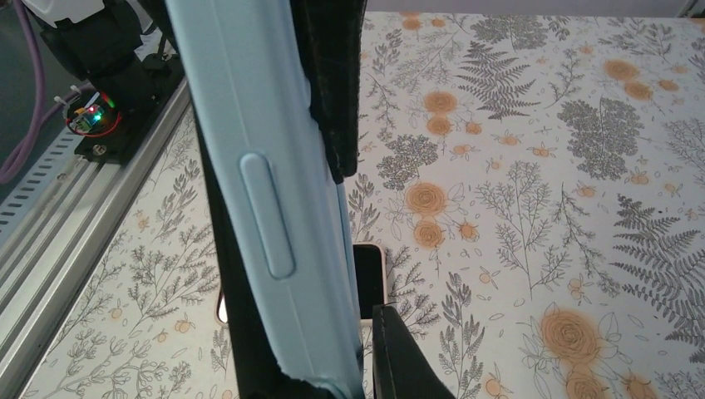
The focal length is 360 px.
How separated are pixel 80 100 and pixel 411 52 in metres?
0.444

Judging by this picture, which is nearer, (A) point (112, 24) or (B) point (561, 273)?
(B) point (561, 273)

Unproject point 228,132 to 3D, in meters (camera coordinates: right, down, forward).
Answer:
(-0.015, -0.009, 0.043)

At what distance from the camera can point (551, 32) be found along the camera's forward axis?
50.7cm

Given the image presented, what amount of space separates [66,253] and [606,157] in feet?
1.896

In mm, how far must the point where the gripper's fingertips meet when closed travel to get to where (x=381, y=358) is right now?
27

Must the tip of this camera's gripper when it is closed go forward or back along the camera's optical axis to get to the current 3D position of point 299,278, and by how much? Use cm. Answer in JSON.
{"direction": "back", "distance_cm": 4.5}

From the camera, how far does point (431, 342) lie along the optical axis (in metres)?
0.294

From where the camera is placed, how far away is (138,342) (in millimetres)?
311

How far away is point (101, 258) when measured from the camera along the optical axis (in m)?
0.359

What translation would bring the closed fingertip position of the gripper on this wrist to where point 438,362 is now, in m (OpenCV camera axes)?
(0.066, 0.094, 0.190)

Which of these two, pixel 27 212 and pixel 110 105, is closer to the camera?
pixel 27 212

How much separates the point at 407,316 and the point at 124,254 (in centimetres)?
28.8

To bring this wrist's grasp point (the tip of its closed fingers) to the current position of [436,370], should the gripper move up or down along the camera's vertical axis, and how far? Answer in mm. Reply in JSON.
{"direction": "down", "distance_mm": 99}

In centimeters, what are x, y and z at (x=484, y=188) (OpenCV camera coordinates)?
(13.6, -1.5, 37.2)

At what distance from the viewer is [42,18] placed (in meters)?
0.334

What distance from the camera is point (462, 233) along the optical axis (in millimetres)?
346

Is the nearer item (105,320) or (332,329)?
(332,329)

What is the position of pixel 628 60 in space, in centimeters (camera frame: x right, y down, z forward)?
(35.8, -18.6, 46.2)

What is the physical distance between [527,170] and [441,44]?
0.781 ft

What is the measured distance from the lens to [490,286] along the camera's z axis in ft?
1.036

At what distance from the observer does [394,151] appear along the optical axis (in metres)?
0.407

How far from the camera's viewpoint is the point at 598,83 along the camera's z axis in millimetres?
443

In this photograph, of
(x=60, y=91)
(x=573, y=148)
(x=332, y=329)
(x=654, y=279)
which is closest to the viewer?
(x=332, y=329)

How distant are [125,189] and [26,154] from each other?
142 mm

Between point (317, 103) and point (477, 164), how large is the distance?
1.175 feet

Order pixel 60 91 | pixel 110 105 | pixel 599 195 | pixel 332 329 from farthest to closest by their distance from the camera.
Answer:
pixel 60 91, pixel 110 105, pixel 599 195, pixel 332 329
